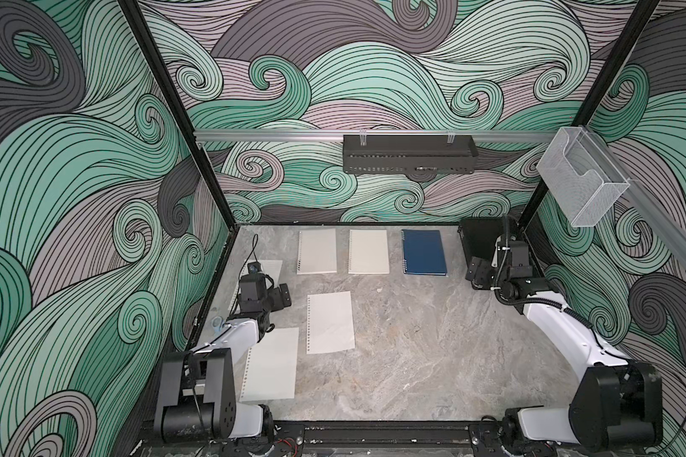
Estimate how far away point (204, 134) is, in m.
0.96
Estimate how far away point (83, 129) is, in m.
0.61
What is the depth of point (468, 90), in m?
0.89
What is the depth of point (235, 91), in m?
0.88
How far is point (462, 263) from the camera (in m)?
1.11
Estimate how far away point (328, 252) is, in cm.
113.8
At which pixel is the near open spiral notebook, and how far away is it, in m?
(368, 249), 1.151 m
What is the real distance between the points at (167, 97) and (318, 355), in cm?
85.2
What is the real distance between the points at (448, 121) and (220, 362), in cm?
89.6
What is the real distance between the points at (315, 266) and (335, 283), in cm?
10.5
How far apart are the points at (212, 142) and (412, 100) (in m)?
0.66
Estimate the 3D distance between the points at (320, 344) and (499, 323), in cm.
55.7
